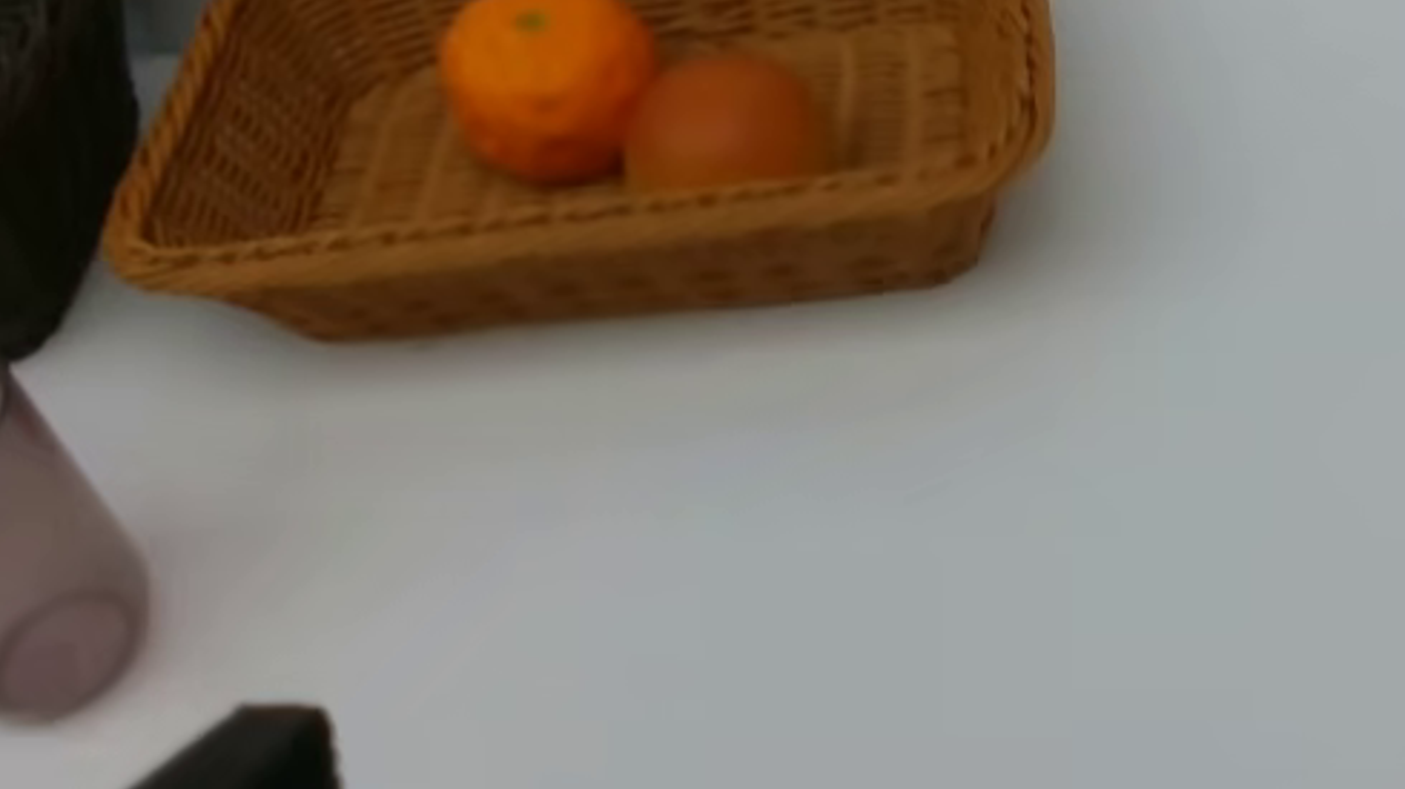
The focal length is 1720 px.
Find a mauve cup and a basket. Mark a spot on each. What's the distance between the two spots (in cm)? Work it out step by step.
Mauve cup: pixel (58, 575), depth ≈ 46.2 cm
Basket: pixel (305, 187), depth ≈ 62.1 cm
Offset in the image plane ≈ 11.7 cm
Depth offset = 62.1 - 46.2 = 15.9 cm
Straight-line distance = sqrt(offset in the image plane^2 + depth offset^2) = sqrt(11.7^2 + 15.9^2) = 19.7 cm
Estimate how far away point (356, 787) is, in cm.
45.6
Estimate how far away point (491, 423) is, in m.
0.545
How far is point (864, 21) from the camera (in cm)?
65.5
